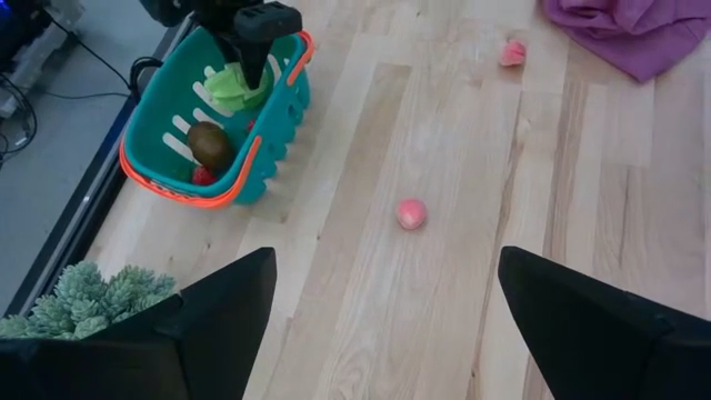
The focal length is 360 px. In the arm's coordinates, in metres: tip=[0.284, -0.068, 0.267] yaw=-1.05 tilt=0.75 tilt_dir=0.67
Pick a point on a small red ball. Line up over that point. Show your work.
Small red ball: pixel (411, 207)
Where the gripper would land: (407, 326)
Offset right in the picture: about 0.011 m
Offset up in the picture: about 0.119 m
Picture right, in the arm's axes = (cos(yaw), sin(yaw)) = (cos(-1.05), sin(-1.05)) = (0.498, -0.867)
Picture up, in the arm's axes = (-sin(yaw), cos(yaw)) = (0.867, 0.498)
Move = offset right * picture right + offset up * picture up = 0.011 * (0.498, -0.867) + 0.119 * (0.867, 0.498) = (0.109, 0.050) m
New position = tip + move = (0.284, -0.068) + (0.109, 0.050) = (0.393, -0.018) m
Length of the move = sqrt(0.109^2 + 0.050^2) = 0.120 m
Lined up before moving (within 0.02 m)? 0.120 >= 0.02, so no
